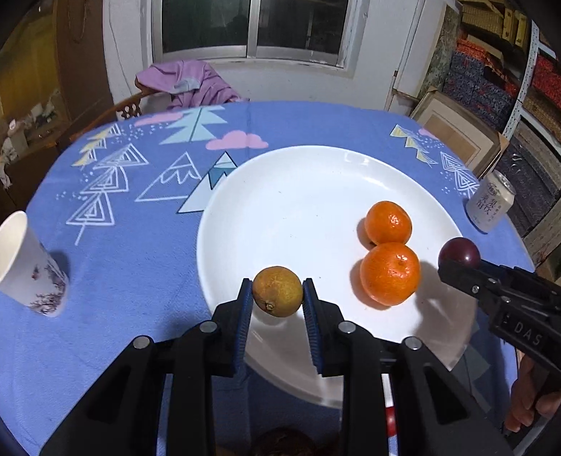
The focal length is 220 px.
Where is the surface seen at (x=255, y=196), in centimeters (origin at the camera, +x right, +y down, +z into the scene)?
(-2.3, -2.9, 20.3)

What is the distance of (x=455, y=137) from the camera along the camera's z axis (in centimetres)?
86.4

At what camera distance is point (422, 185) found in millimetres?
289

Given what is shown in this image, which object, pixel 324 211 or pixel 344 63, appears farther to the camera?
pixel 344 63

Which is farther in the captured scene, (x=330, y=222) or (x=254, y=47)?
(x=254, y=47)

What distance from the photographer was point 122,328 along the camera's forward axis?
0.127m

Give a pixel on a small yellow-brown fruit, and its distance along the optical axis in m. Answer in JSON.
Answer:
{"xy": [277, 295], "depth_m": 0.104}

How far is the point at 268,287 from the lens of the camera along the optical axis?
106mm

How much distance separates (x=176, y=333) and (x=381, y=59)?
4.928 ft

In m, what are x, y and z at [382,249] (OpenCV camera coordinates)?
(0.072, 0.015, 0.145)

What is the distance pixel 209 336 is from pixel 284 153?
0.198 metres

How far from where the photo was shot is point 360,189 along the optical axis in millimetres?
240

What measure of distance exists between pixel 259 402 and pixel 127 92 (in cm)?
139.7

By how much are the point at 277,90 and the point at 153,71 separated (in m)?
0.674

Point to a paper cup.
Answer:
(26, 266)

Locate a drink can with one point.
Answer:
[491,201]

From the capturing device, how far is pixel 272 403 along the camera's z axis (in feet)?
0.369

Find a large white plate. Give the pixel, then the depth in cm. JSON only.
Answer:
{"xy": [298, 195], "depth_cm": 22.4}

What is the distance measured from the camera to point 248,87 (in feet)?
3.352

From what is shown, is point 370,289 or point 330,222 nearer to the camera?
point 370,289

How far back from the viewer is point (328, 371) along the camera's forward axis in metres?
0.061
